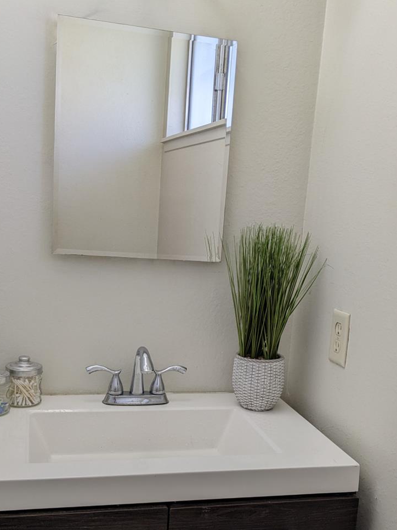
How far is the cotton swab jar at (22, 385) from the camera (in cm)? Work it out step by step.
Edges: (24, 355), (24, 407)
True size: about 11.9 cm
Apparent size = 407 - 355 = 52 px
Focal length: about 640 px
Depth = focal length * true size / apparent size = 640 * 11.9 / 52 = 146.5 cm
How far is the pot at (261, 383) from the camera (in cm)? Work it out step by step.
Edges: (258, 359), (258, 412)
True size: about 12.8 cm
Apparent size = 412 - 359 = 53 px
Depth = focal length * true size / apparent size = 640 * 12.8 / 53 = 154.6 cm
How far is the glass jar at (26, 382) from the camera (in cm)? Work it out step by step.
Edges: (24, 356), (24, 408)
True size: about 11.9 cm
Apparent size = 408 - 356 = 52 px
Depth = focal length * true size / apparent size = 640 * 11.9 / 52 = 146.5 cm
